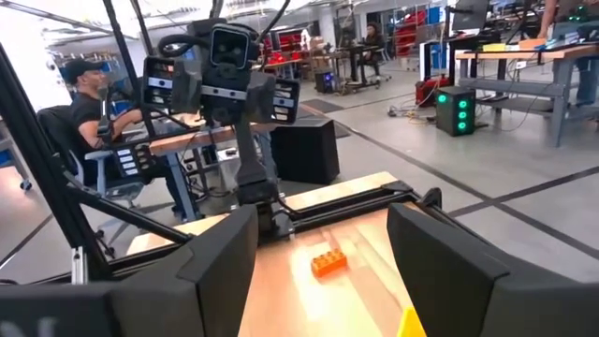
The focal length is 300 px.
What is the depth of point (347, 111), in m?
5.129
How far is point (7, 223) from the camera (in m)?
2.982
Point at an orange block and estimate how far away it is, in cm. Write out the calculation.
Pixel: (331, 261)
Opposite edges: (311, 270), (345, 255)
Span in pixels = √((345 − 311)² + (270 − 255)²) = 37 px
Actual span ≈ 6.9 cm
Distance = focal length × actual span ÷ span in pixels = 300 × 6.9 ÷ 37 = 55.9 cm
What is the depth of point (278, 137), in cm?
272.1
